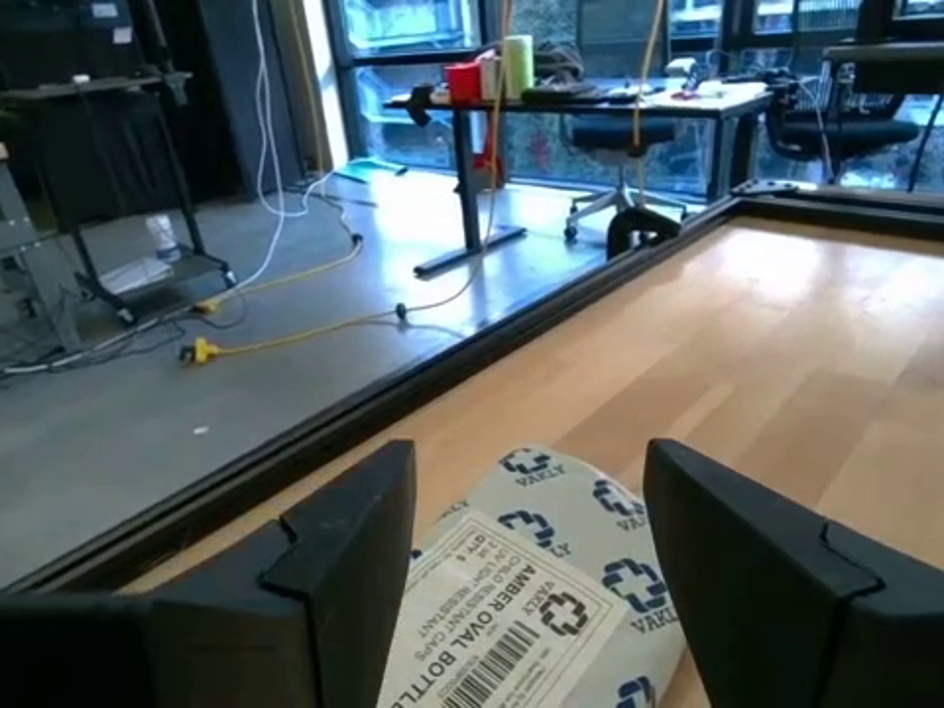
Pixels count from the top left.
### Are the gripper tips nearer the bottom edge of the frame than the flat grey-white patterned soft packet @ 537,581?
no

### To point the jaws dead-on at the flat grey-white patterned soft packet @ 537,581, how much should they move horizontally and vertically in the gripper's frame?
1.4 centimetres right, then 11.1 centimetres down

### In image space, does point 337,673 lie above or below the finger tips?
below

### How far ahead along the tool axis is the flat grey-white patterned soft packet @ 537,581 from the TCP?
10.8 centimetres

